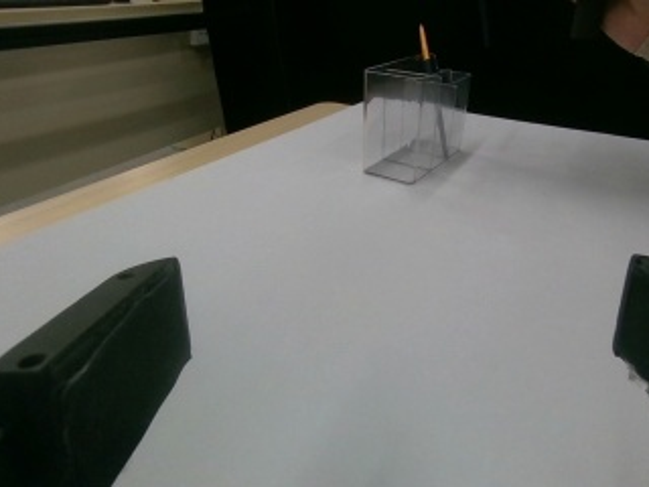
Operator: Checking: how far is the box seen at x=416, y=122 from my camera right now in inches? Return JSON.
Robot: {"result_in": 15.5}
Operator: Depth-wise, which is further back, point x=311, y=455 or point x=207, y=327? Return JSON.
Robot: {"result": "point x=207, y=327"}
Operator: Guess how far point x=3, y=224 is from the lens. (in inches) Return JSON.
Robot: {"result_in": 16.5}
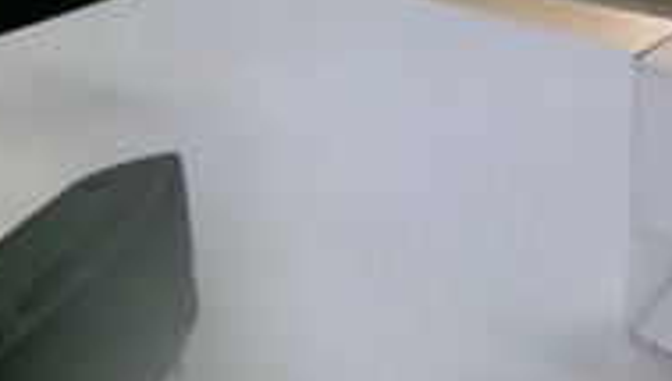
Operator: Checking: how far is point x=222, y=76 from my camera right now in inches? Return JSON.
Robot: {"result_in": 18.9}
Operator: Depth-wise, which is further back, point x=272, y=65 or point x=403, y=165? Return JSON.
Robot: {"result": "point x=272, y=65"}
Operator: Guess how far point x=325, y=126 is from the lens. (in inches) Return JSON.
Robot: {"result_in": 16.1}
